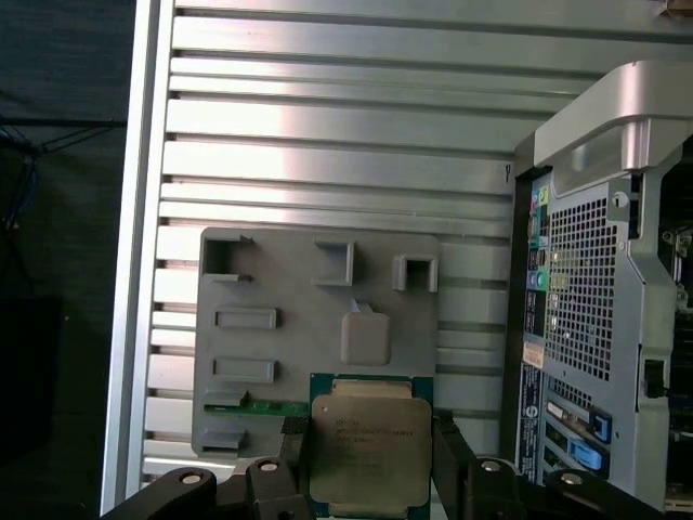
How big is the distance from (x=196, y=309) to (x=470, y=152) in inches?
11.44

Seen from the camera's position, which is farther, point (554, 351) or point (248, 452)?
point (248, 452)

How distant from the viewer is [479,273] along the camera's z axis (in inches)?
15.54

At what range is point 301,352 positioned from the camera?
15.30 inches

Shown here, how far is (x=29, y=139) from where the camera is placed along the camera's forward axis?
1.195m

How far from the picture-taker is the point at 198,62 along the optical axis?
1.327ft

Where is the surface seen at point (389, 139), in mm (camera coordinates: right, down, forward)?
(41, -116, 399)

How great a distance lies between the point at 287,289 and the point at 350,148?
0.468 ft

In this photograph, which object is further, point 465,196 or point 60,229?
point 60,229

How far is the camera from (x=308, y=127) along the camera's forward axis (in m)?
0.401

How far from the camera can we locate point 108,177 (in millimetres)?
1280

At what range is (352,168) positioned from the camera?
15.71 inches

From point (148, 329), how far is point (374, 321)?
0.824 feet

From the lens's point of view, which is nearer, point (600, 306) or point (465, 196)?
point (600, 306)

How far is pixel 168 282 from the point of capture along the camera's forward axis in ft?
1.313

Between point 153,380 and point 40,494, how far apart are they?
48.70 inches

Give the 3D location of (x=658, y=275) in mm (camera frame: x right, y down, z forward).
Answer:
(166, 6, 225)
